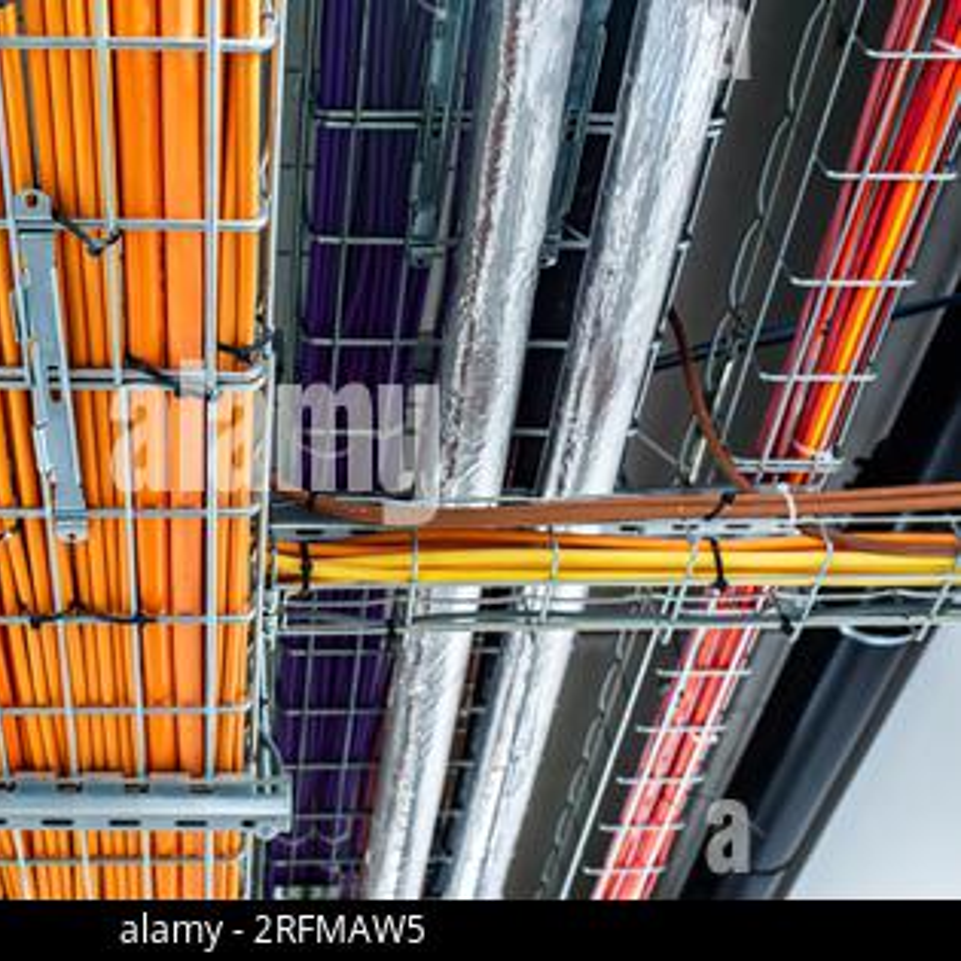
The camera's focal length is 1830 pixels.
- depth to the black cable tie @ (89,614): 1132 millimetres.
- width across the metal clamp @ (47,361): 22 millimetres.
- the black cable tie @ (89,614) breadth: 4 millimetres.
- the metal clamp @ (47,361) z-depth: 1019 millimetres.
